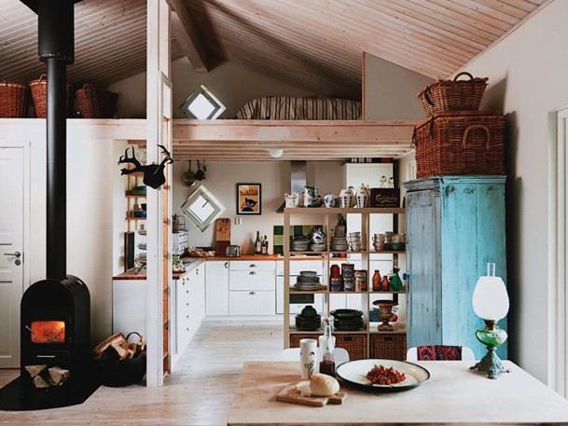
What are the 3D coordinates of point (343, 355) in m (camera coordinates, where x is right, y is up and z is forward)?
(0.34, -0.80, 2.83)

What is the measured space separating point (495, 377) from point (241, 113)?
388cm

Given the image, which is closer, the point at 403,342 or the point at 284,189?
the point at 403,342

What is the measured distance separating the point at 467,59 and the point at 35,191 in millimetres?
4192

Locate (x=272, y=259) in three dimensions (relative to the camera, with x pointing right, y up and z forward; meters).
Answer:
(-0.16, -0.68, 7.30)

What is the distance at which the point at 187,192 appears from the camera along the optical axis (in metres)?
7.97

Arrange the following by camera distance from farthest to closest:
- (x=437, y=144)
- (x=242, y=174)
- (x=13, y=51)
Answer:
(x=242, y=174)
(x=13, y=51)
(x=437, y=144)

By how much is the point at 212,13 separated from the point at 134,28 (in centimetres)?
92

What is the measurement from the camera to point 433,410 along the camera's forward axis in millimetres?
1920

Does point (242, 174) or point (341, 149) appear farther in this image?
point (242, 174)

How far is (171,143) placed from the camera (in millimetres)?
4833

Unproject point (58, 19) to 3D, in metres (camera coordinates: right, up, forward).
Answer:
(-1.97, 1.70, 4.42)

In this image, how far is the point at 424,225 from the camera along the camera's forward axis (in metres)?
3.49

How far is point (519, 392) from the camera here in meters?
2.14

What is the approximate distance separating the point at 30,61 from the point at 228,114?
7.68 feet

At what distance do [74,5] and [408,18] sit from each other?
3144mm

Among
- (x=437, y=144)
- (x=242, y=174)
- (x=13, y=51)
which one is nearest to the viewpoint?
(x=437, y=144)

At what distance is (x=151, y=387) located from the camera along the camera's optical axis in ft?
14.5

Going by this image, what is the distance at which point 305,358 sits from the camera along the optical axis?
2270 mm

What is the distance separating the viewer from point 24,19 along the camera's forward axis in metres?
4.79

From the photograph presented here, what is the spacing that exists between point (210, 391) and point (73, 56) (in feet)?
10.5

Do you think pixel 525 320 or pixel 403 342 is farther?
pixel 403 342

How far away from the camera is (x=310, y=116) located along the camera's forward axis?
542cm
